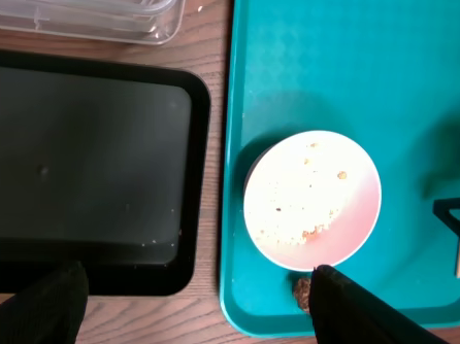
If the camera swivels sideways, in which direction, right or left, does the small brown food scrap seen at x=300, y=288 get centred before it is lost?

Right.

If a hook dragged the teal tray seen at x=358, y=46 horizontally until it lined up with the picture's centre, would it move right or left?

Left.

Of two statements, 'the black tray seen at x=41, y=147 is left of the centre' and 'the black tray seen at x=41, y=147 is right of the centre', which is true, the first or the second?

The first.

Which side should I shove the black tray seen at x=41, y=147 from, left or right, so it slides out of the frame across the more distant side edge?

Left.

